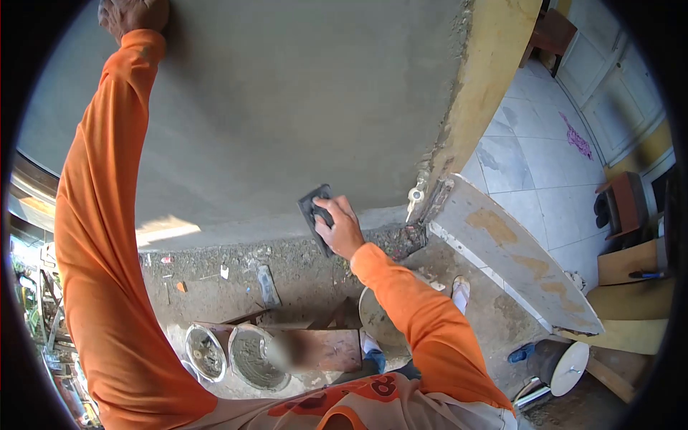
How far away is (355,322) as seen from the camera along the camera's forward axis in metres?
1.252

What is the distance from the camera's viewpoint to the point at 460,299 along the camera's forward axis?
0.961 m

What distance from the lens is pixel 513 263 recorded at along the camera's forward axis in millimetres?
721

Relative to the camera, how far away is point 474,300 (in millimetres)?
1006

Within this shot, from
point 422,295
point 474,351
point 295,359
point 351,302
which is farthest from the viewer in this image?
point 351,302

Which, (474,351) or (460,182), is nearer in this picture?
(474,351)

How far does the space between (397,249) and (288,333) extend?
80.7cm

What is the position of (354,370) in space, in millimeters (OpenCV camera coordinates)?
(26, 537, 658)

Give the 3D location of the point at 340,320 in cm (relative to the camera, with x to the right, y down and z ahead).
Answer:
(-3.4, 48.5, 100.4)

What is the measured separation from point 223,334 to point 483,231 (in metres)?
1.203

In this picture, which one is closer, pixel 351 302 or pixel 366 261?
pixel 366 261

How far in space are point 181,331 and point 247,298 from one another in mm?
966

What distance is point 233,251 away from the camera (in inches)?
58.37

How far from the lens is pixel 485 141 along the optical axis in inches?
45.29

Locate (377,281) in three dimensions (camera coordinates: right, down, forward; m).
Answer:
(0.053, 0.105, 0.370)

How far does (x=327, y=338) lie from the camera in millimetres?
701

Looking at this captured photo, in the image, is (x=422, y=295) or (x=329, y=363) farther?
(x=329, y=363)

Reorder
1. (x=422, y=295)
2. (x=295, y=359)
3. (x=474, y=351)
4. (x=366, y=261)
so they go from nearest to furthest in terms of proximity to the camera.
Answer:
1. (x=474, y=351)
2. (x=422, y=295)
3. (x=366, y=261)
4. (x=295, y=359)

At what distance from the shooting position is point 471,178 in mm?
1112

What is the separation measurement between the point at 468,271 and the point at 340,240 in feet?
3.087

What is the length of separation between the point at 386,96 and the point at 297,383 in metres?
1.635

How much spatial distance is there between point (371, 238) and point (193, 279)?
1.535m

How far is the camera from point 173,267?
1.590 metres
